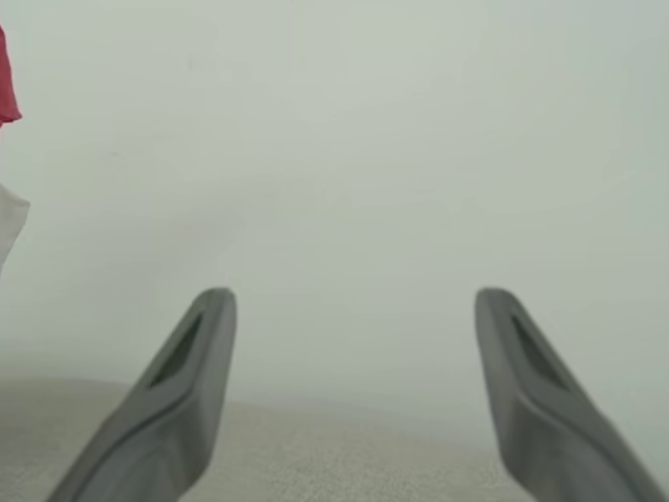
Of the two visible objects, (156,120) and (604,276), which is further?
(156,120)

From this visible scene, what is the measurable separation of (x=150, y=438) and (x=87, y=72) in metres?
0.62

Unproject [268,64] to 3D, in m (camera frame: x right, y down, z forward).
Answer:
(-0.060, -0.170, 0.555)

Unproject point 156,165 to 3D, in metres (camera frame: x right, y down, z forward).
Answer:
(-0.182, -0.088, 0.619)

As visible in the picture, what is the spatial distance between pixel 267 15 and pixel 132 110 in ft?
0.57

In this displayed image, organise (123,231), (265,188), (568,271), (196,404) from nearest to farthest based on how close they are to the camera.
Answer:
(196,404) < (568,271) < (265,188) < (123,231)

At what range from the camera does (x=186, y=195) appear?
616mm

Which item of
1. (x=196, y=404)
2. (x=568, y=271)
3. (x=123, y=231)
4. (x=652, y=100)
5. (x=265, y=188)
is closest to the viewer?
(x=196, y=404)

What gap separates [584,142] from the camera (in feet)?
1.58

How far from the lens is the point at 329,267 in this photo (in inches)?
22.91

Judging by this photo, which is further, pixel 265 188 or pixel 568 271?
pixel 265 188

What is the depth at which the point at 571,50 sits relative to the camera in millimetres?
470

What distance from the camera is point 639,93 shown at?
46.2cm

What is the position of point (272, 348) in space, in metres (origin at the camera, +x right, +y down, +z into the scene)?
(-0.065, 0.101, 0.624)

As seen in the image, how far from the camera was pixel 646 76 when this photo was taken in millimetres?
457

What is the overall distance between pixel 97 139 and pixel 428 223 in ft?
1.17

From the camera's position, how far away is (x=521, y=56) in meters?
0.48

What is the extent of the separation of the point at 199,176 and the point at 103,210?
128 millimetres

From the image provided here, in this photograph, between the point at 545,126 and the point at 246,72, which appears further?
the point at 246,72

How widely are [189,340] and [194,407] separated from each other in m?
0.02

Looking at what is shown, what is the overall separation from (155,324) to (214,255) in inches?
4.57

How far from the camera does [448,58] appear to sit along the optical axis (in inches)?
19.78

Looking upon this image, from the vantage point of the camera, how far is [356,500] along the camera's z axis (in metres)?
0.34
